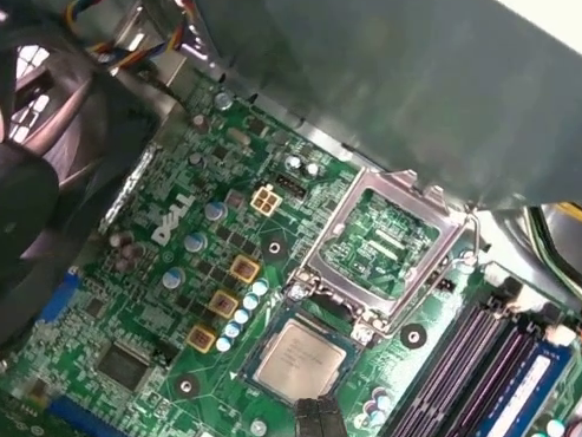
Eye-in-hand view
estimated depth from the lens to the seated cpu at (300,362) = 0.205 m
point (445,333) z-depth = 0.212 m
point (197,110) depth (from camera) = 0.216 m
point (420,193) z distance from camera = 0.187 m
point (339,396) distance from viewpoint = 0.211 m
